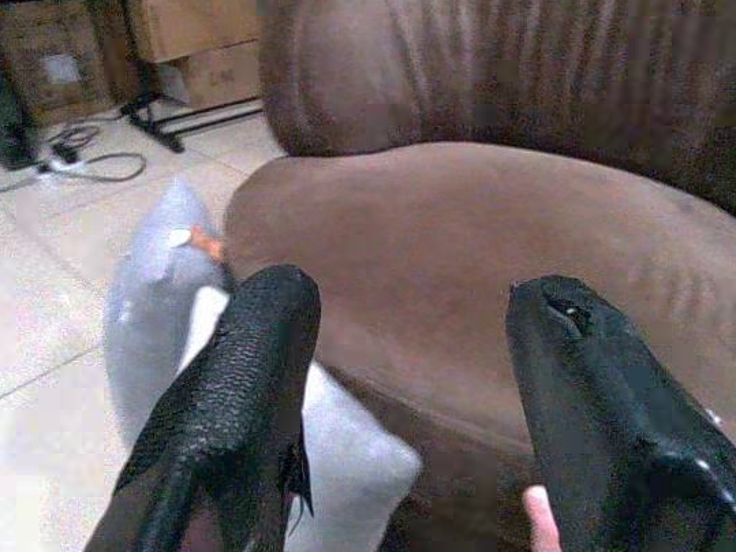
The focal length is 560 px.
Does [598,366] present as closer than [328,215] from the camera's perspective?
Yes

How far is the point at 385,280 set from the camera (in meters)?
0.531

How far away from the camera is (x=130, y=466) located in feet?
0.199

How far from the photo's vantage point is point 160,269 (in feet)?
1.887

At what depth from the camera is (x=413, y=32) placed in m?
0.784

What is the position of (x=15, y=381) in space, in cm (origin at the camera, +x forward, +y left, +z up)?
(96.1, 60.6, -18.2)

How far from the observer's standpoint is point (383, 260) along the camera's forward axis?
55.0 cm

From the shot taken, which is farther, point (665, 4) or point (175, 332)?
point (665, 4)

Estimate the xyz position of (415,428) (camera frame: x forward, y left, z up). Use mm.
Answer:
(485, -41, -131)

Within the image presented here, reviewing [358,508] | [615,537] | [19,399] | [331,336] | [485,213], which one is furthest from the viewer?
[19,399]

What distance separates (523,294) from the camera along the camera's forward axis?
3.76 inches

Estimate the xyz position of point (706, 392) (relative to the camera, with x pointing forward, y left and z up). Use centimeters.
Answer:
(43.2, -26.4, -9.1)

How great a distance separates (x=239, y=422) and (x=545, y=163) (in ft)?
2.557

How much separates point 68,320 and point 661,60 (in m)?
1.101

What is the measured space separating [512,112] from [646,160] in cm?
19.9

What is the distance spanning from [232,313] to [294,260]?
1.654ft

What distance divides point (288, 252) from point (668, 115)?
526 millimetres

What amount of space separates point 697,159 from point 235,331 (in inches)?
31.11

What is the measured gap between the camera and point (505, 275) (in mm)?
520

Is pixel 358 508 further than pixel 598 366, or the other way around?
pixel 358 508

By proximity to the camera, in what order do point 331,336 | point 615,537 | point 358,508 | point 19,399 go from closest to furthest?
point 615,537
point 358,508
point 331,336
point 19,399

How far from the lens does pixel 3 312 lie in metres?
1.116

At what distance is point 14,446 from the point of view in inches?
33.77
